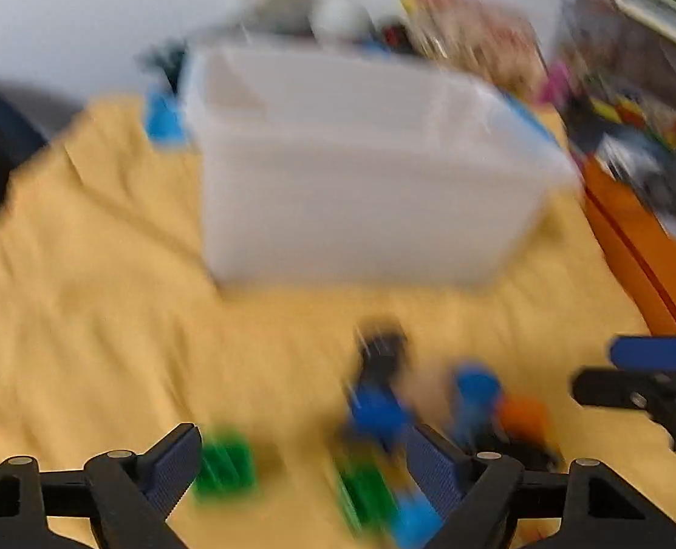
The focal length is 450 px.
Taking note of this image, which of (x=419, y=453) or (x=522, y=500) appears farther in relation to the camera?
(x=419, y=453)

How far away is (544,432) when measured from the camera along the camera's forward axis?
9.49 inches

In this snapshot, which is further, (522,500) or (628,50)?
(628,50)

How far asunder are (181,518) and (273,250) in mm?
168

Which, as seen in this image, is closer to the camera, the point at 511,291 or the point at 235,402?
the point at 235,402

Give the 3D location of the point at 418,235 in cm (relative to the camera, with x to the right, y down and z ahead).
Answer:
(5.3, -2.6, 29.9)

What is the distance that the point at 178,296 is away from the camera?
0.27 m

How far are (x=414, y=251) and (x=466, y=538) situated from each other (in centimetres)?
25.4

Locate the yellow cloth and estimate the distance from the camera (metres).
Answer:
[61, 323], 0.240 metres

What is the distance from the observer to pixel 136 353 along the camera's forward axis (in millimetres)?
238

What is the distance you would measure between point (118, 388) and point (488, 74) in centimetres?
59.2

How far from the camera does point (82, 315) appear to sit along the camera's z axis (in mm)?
249

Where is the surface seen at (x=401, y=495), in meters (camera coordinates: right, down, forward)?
(0.032, 0.105, 0.198)

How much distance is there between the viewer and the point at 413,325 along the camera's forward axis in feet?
1.00

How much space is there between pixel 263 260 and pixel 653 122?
614mm

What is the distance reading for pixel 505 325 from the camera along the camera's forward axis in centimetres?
32.5

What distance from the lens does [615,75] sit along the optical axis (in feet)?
1.74

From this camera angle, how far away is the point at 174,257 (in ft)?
0.98
